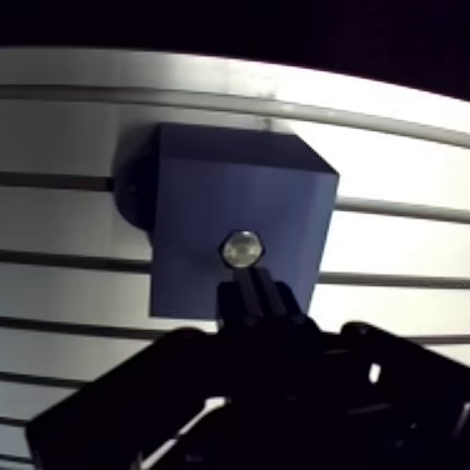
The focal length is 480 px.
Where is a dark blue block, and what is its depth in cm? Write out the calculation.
Pixel: (246, 180)
Endpoints: (155, 220), (327, 228)
Apparent size = sqrt((327 - 155)**2 + (228 - 220)**2) = 172 px
Actual size ~ 7.3 cm
Depth = focal length * actual size / apparent size = 480 * 7.3 / 172 = 20.4 cm
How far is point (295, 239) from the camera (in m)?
0.198
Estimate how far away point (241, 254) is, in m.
0.200
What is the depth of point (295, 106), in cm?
24.7
